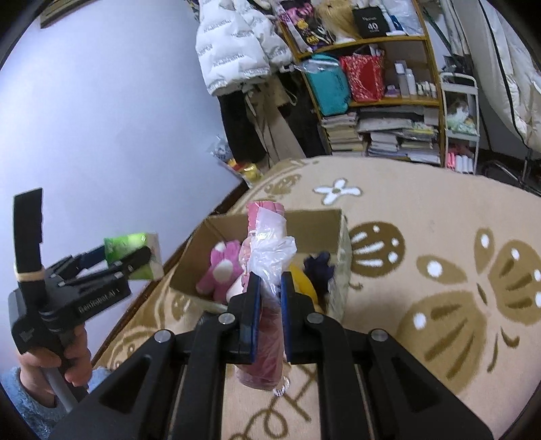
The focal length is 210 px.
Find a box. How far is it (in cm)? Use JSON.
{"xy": [320, 229], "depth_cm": 29.0}
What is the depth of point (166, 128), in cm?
100.1
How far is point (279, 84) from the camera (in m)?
0.97
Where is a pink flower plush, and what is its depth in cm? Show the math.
Position in the image: (224, 271)
Edge pixels: (212, 293), (236, 240)
Span in pixels = sqrt((236 - 212)**2 + (293 - 240)**2) = 58 px
True span ~ 10.5 cm
Depth = focal length * true span / span in pixels = 210 * 10.5 / 58 = 38.0 cm
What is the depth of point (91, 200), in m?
0.79
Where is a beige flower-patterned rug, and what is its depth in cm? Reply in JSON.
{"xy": [446, 268], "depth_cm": 22.6}
